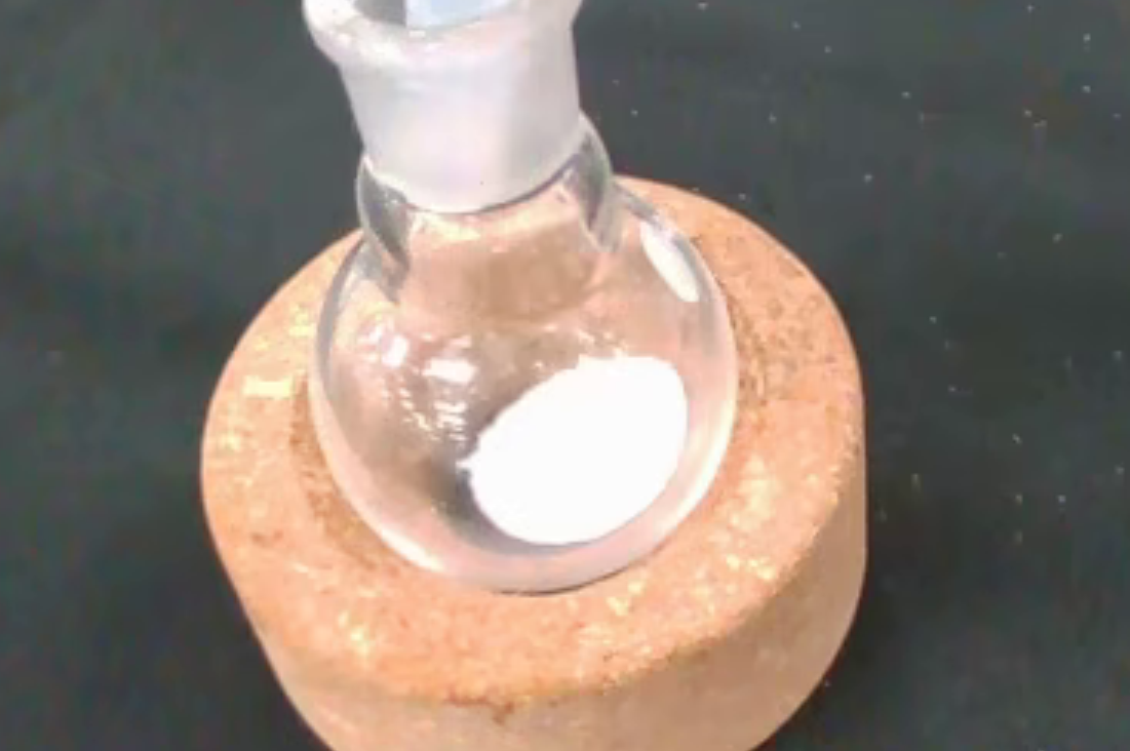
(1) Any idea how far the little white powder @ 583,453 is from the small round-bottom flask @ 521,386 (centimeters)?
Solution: ~1.0 cm.
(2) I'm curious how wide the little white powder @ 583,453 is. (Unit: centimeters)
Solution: ~2.5 cm.
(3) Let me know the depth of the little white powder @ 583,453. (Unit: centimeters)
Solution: ~19.4 cm.
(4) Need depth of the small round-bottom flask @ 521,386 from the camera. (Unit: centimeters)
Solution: ~19.2 cm.
